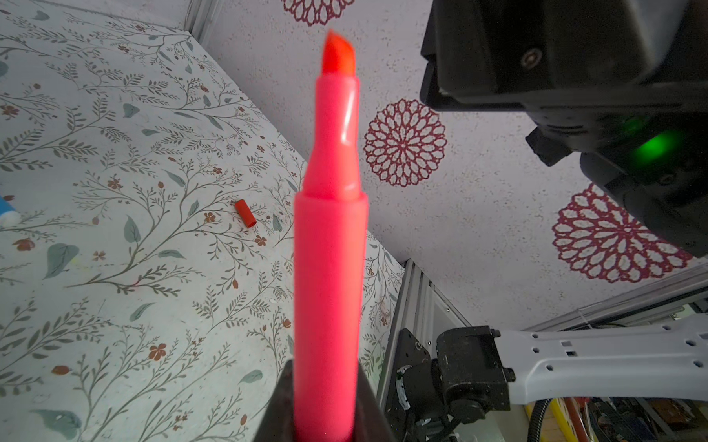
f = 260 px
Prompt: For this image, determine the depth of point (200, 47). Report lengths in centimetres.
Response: It's about 55.5 cm away.

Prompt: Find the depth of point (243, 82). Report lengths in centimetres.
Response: 62.9 cm.

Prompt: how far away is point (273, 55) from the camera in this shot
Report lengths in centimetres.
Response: It's about 58.7 cm away.

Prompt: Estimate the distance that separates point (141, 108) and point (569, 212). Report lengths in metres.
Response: ~0.747 m

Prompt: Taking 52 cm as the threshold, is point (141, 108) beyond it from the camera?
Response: nope

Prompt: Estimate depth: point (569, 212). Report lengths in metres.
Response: About 0.544 m.

